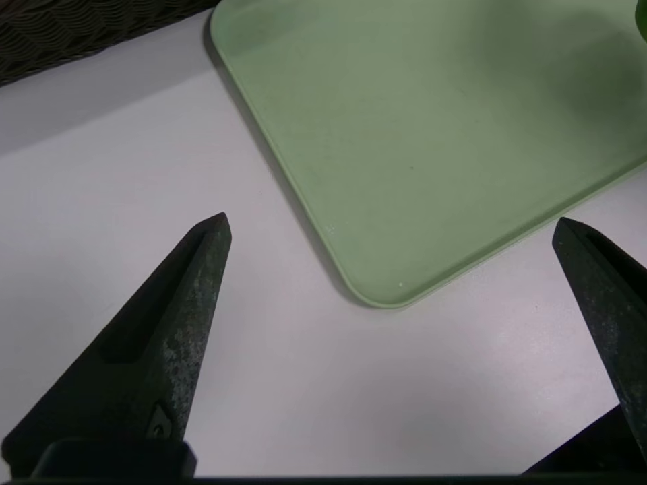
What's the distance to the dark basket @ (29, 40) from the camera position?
In this image, the depth of the dark basket @ (29, 40) is roughly 27.8 cm.

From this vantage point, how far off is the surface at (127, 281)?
The depth of the surface at (127, 281) is 30.5 cm.

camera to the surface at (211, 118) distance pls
The distance between the lens and the surface at (211, 118) is 33.1 cm.

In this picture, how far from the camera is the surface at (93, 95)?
The surface at (93, 95) has a depth from the camera of 33.0 cm.

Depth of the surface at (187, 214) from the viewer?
From the viewpoint of this photo, the surface at (187, 214) is 31.5 cm away.

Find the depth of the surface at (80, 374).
Along the camera's viewing axis, the surface at (80, 374) is 7.4 cm out.

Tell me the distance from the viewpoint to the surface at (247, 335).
From where the picture was taken, the surface at (247, 335) is about 30.0 cm away.

